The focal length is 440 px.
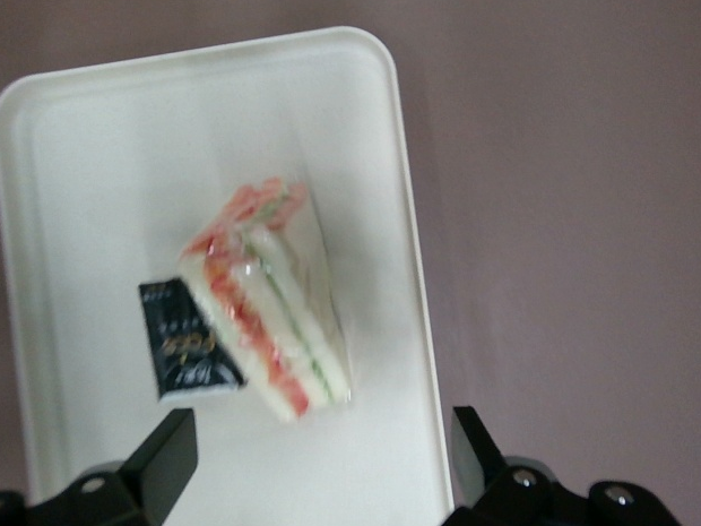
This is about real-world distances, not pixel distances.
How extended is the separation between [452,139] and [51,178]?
0.883 ft

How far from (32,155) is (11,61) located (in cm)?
6.7

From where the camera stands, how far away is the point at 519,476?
0.095 meters

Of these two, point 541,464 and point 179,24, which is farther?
point 179,24

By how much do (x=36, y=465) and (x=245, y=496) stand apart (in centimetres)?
13.9

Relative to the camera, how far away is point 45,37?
29.5cm

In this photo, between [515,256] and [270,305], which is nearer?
[270,305]

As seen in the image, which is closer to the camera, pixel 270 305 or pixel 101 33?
pixel 270 305

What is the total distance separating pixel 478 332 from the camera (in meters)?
0.281

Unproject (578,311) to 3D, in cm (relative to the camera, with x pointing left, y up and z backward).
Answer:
(-14.7, -3.1, -27.8)

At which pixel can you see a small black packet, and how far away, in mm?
(187, 335), 259 mm

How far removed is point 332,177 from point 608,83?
0.189m

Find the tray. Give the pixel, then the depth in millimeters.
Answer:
(92, 136), 291 millimeters

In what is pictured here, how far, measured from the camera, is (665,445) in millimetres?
274

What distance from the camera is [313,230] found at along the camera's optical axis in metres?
0.264

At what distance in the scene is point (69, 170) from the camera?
0.959 feet

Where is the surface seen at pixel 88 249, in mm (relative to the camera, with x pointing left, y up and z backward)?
(175, 9, -291)

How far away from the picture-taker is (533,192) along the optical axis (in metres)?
0.279

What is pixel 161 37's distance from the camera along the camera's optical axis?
0.954 ft
